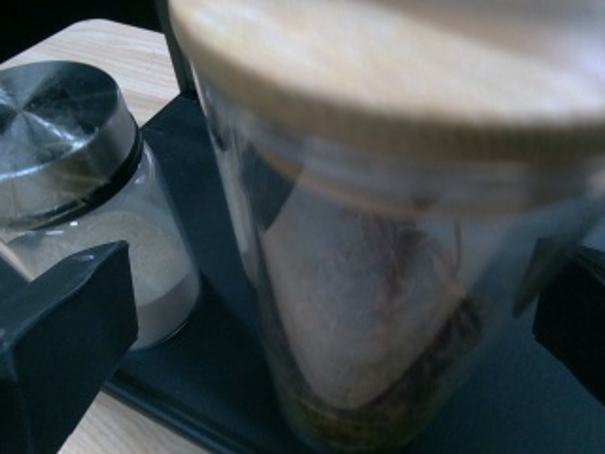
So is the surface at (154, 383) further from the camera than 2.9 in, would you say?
yes
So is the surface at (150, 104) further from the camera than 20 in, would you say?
no
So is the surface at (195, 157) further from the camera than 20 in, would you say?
no
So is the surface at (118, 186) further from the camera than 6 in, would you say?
no
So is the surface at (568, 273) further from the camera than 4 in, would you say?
no
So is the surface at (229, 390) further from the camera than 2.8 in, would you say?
yes
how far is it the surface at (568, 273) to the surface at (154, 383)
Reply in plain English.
Measured in 3D, the distance from the surface at (568, 273) to the surface at (154, 383) is 6.2 in.
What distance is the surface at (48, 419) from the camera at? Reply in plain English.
The surface at (48, 419) lies at roughly 2.4 in from the camera.
